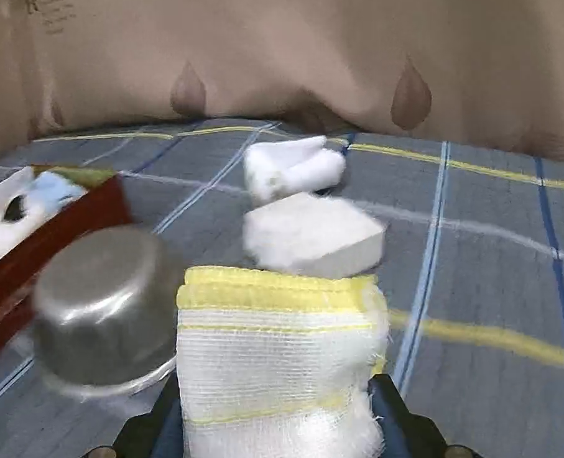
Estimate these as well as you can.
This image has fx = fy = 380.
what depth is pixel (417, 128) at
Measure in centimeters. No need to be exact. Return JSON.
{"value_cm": 40}

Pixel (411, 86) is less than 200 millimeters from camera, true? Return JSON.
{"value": false}

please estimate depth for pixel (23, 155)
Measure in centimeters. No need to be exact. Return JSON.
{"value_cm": 57}

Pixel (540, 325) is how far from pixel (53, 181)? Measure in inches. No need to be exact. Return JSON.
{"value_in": 17}

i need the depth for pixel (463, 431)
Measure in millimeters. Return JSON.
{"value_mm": 143}

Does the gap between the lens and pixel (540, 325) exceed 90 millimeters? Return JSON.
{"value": true}

